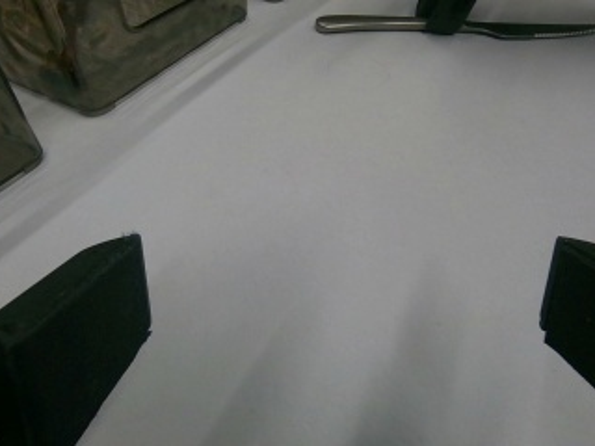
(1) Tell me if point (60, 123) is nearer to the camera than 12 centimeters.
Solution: No
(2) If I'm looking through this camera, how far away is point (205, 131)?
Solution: Point (205, 131) sits about 21 centimeters away.
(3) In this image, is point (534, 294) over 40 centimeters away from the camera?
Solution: No
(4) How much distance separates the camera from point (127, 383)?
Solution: Point (127, 383) sits about 13 centimeters away.
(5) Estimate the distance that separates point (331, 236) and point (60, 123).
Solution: roughly 15 centimeters
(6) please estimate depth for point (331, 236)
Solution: It's 17 centimeters away.
